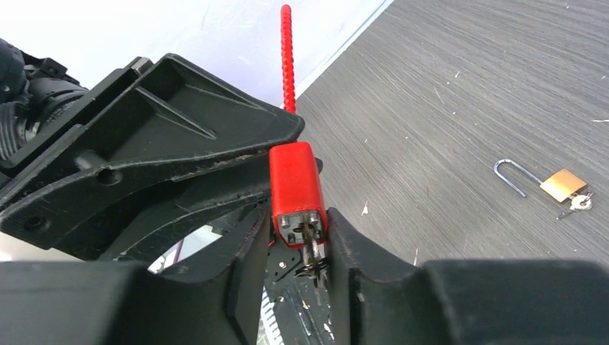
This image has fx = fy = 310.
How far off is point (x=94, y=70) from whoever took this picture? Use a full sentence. Seen from the camera, point (x=94, y=70) lies at a depth of 570 millimetres.
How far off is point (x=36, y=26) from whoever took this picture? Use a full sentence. Seen from the camera, point (x=36, y=26) lies at a depth of 497 millimetres.
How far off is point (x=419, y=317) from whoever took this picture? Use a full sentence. Seen from the camera, point (x=419, y=317) lies at a depth of 46 millimetres.
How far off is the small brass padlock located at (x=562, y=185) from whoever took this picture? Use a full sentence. Seen from the camera, the small brass padlock located at (x=562, y=185) lies at a depth of 321 millimetres.
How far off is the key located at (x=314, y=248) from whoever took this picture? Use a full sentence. Seen from the camera, the key located at (x=314, y=248) lies at a depth of 114 millimetres.
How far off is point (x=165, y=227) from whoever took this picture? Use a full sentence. Seen from the camera, point (x=165, y=227) lies at a depth of 152 millimetres.
